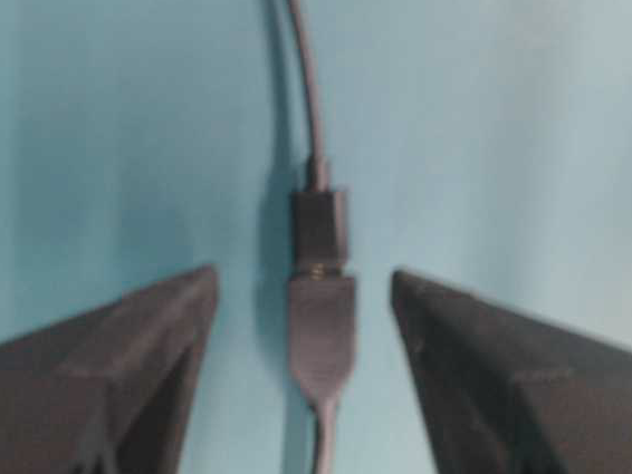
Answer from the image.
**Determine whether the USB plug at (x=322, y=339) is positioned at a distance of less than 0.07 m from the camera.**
No.

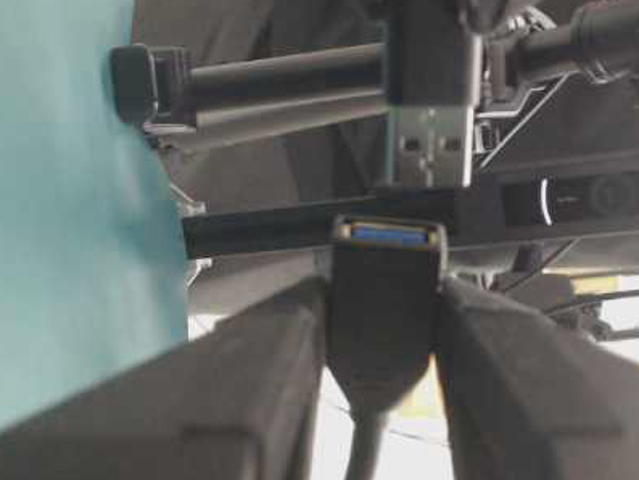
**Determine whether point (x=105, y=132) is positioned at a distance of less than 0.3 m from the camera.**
No.

